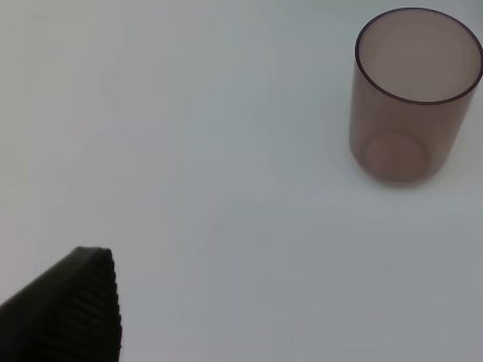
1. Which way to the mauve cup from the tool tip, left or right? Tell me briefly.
Looks like right.
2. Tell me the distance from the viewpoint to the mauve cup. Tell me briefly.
Approximately 368 millimetres.
